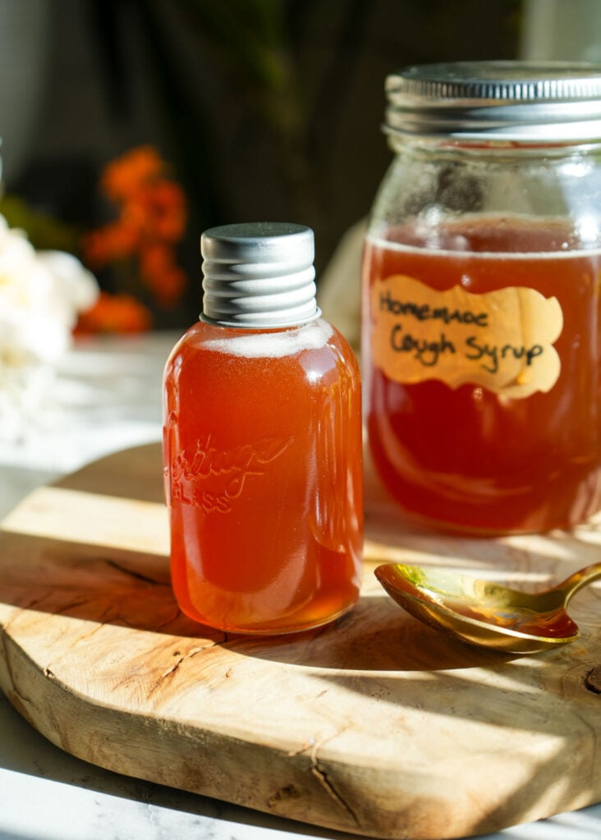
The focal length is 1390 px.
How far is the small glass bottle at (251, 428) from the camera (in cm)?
34.9
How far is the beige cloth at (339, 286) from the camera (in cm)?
61.3
